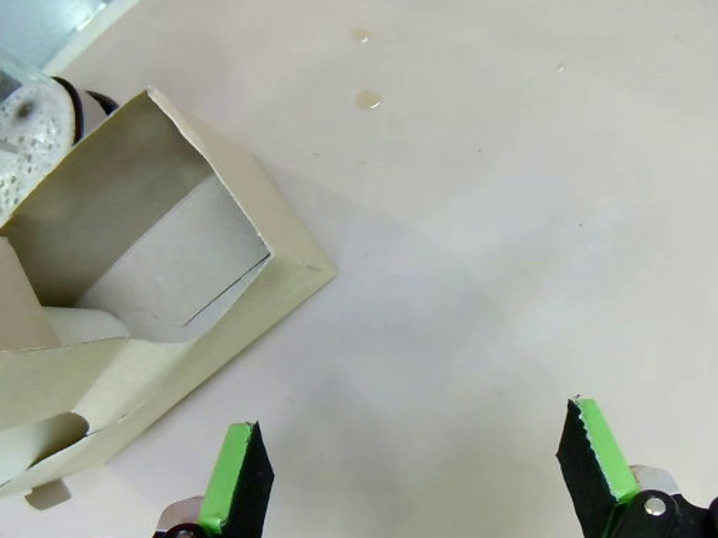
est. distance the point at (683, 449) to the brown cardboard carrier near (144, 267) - 30.0 centimetres
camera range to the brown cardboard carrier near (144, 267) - 27.0 centimetres
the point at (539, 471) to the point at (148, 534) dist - 21.9 centimetres
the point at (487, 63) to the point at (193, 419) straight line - 24.2 centimetres
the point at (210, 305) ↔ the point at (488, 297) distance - 14.0 centimetres
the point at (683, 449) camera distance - 20.7 centimetres
